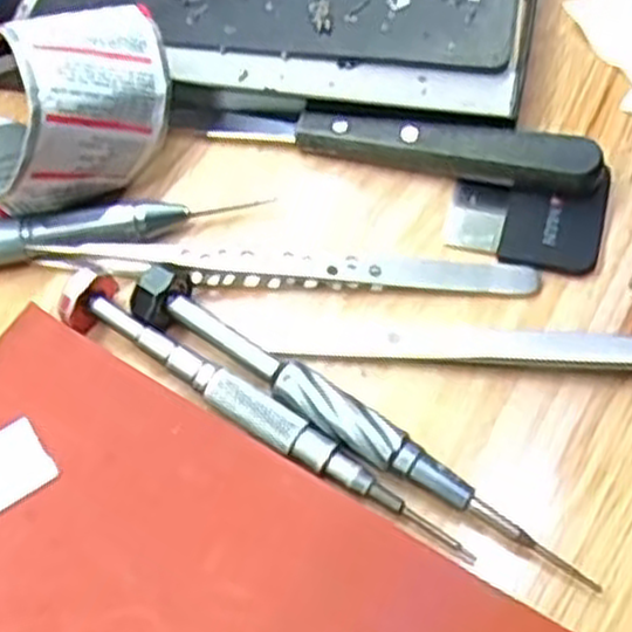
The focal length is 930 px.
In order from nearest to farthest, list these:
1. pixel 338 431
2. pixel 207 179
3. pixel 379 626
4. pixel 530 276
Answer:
pixel 379 626
pixel 338 431
pixel 530 276
pixel 207 179

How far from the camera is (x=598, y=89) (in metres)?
0.28

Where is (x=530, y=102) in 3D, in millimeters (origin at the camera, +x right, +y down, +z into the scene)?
(65, -65, 281)

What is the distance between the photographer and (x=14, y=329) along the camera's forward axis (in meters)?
0.24

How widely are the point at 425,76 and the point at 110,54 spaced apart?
9.6cm

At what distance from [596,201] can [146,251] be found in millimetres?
123

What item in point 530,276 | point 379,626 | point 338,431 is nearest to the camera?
point 379,626

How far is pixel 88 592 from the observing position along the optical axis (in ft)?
0.68

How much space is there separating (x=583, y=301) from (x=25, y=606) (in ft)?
0.51

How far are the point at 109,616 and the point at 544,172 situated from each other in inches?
6.17

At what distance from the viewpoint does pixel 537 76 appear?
0.930ft

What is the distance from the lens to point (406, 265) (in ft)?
0.82

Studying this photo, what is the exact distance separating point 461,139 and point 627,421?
0.09 m

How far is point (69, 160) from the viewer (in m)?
0.24

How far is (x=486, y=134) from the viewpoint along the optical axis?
0.26m

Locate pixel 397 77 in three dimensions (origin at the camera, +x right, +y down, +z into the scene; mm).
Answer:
(25, -74, 285)

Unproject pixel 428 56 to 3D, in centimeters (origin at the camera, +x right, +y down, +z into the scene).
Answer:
(3.5, -8.0, 28.4)

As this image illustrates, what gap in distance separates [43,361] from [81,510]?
0.04 metres

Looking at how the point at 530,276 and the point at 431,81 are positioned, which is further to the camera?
the point at 431,81

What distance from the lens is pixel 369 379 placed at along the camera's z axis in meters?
0.24

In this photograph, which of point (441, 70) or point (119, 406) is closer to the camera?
point (119, 406)

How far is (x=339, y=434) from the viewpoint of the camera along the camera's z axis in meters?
0.22

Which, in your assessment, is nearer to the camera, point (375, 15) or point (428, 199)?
point (428, 199)
